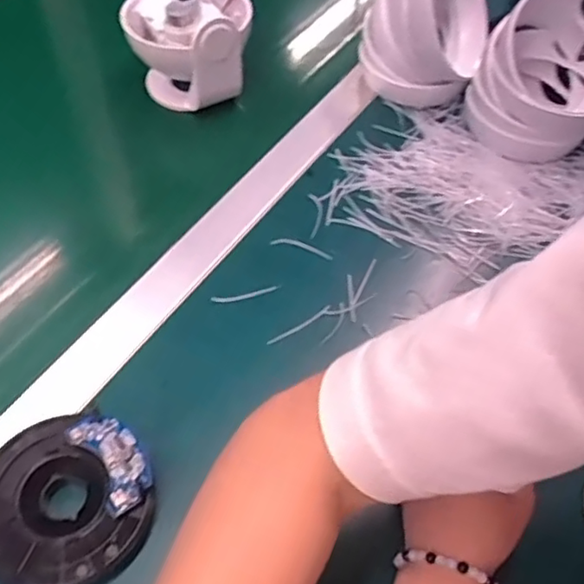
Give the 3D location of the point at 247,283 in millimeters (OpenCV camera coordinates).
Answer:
(-34, -7, 481)

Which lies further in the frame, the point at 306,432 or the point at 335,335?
the point at 335,335

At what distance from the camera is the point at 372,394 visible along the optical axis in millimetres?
244

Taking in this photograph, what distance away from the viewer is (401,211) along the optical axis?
1.768 feet

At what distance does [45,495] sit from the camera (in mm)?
363

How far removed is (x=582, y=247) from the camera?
21.0 centimetres

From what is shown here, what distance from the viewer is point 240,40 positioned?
0.569 metres

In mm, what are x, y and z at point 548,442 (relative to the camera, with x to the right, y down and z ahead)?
(90, 53, 217)

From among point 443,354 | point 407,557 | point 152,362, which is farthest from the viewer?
point 152,362

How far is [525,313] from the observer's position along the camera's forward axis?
211mm

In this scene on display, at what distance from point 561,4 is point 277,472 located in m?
0.524

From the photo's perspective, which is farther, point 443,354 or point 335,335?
point 335,335

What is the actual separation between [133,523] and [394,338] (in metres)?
0.203

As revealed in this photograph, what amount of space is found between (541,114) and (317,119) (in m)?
0.204

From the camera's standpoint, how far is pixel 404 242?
0.519m

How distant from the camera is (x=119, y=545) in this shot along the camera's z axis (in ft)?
1.145

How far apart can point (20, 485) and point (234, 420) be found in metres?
0.136

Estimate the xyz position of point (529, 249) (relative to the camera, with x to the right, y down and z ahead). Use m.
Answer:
(0.200, -0.036, 0.523)

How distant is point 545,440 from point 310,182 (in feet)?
1.227

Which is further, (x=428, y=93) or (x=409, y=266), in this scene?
(x=428, y=93)

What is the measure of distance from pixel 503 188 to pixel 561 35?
0.588ft

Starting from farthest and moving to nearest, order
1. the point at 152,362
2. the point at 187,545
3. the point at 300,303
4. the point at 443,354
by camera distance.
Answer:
the point at 300,303 → the point at 152,362 → the point at 187,545 → the point at 443,354

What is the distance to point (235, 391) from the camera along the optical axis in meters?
0.429
